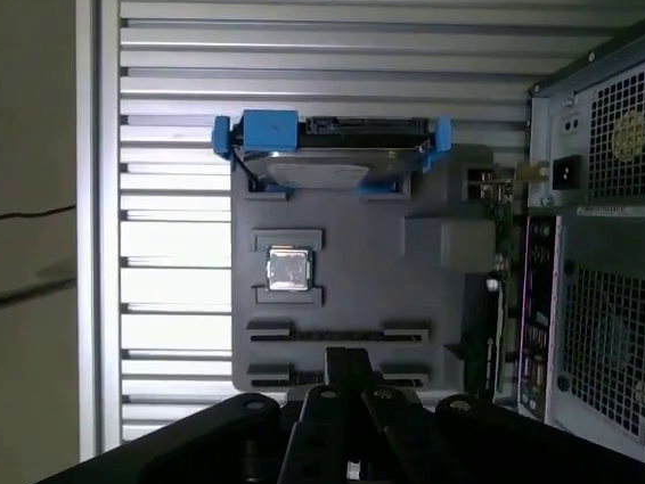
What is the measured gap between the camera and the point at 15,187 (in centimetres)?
112.4

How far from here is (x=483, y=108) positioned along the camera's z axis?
0.376m

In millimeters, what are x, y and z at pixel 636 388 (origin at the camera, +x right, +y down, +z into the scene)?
(172, 81, 247)

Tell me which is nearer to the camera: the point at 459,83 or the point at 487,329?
the point at 487,329

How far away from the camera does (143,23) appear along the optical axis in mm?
367

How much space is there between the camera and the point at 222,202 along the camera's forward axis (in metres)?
0.374

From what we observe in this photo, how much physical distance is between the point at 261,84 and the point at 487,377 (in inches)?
11.12

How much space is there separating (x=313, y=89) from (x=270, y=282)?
0.163m

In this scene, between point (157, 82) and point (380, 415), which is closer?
point (380, 415)

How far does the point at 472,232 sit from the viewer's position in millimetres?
235

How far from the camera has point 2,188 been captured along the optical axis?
112.4cm

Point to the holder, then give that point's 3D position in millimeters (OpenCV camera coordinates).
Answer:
[349,235], at (22, -6, 369)

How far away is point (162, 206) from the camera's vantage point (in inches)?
14.67

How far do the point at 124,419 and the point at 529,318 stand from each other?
0.348 m

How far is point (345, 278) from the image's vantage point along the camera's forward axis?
371mm

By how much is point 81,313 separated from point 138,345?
5.4 centimetres

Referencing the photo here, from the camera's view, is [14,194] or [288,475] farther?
[14,194]

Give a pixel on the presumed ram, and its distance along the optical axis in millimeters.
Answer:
(495, 303), 303 millimeters

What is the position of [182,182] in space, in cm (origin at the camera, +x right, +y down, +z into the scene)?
(-11.6, -4.9, 37.2)
